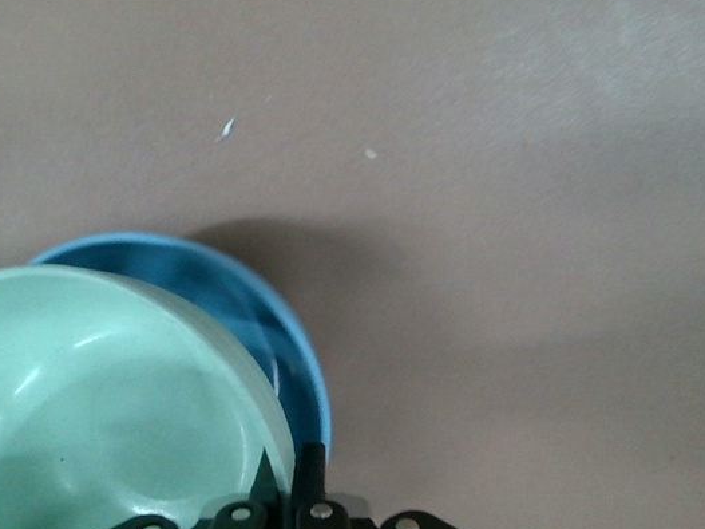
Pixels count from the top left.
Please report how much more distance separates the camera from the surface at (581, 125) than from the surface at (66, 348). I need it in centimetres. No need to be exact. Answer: 3 centimeters more distance.
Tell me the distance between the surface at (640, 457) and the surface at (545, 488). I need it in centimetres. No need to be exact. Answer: They're about 4 centimeters apart.
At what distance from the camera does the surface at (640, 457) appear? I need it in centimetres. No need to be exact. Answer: Maybe 22 centimeters.
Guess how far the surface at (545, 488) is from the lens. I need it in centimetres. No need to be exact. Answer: The camera is 22 centimeters from the surface at (545, 488).
